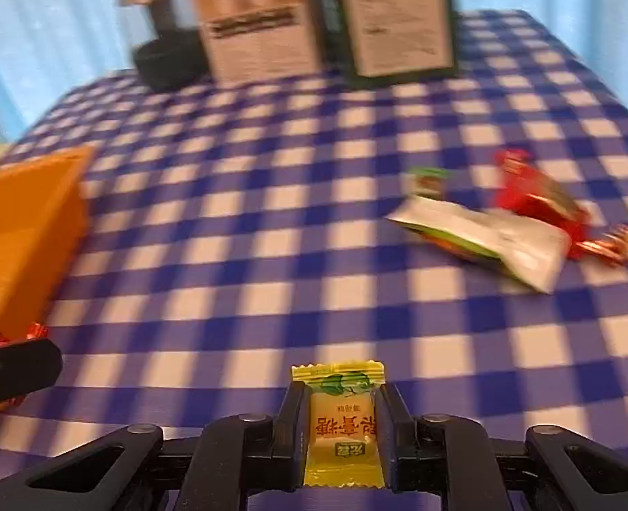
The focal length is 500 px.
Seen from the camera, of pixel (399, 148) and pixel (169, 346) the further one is pixel (399, 148).
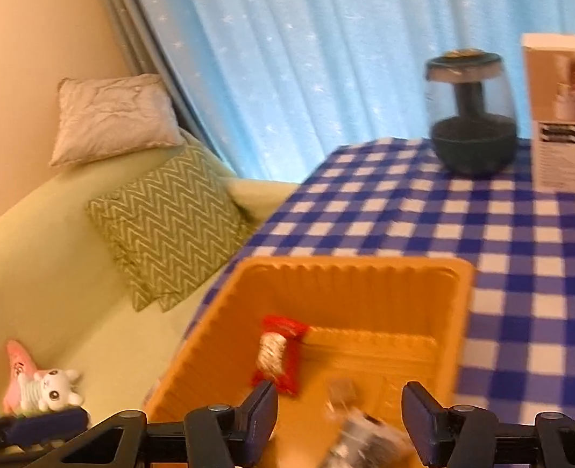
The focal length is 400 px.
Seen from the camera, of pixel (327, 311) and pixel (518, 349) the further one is pixel (327, 311).
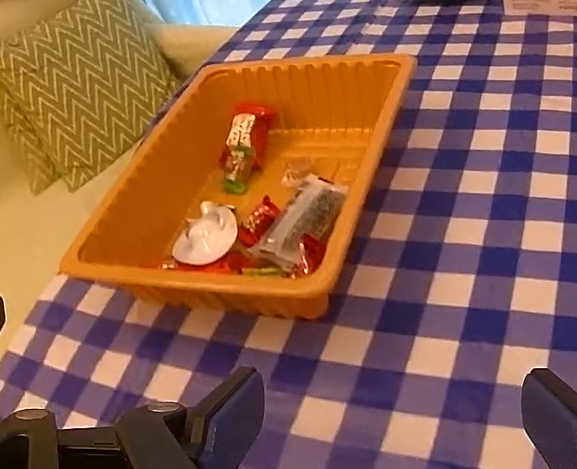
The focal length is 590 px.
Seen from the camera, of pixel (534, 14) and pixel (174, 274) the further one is pixel (534, 14).
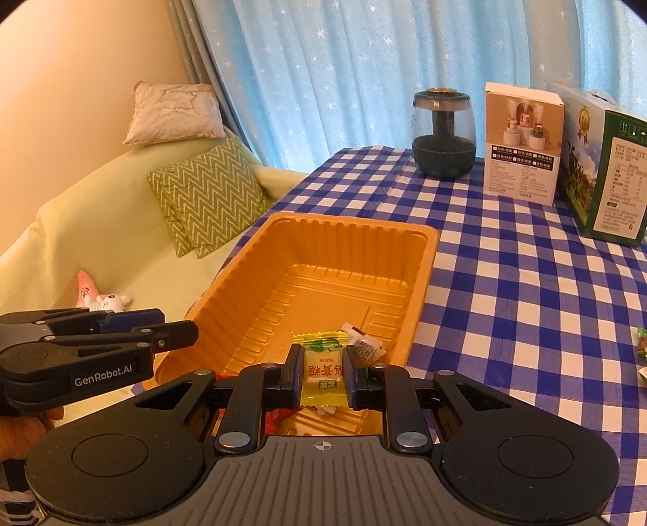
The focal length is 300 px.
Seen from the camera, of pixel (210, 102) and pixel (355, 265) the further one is pixel (210, 102).
